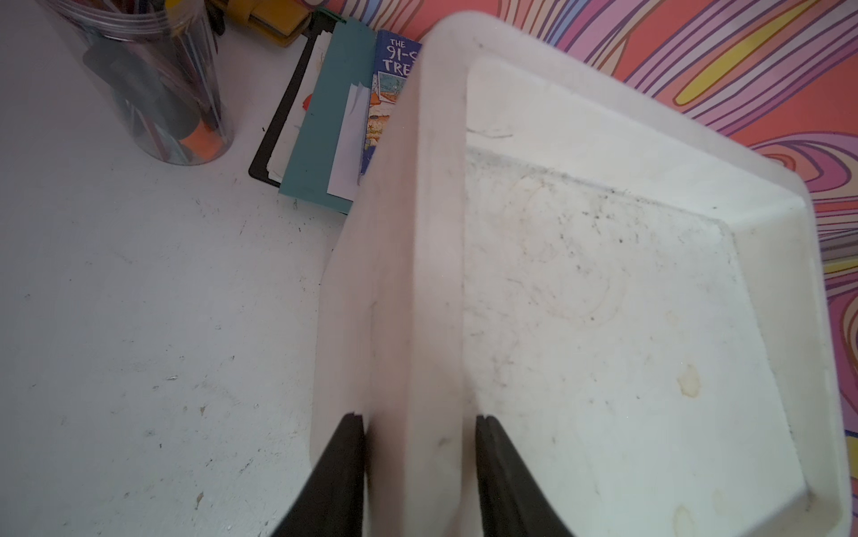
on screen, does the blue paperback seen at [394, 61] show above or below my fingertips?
above

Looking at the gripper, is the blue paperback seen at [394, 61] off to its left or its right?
left

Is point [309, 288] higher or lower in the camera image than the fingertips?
higher

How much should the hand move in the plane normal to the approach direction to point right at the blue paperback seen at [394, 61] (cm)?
4.4 left / 12.9 up

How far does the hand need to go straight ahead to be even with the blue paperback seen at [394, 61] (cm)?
37.0

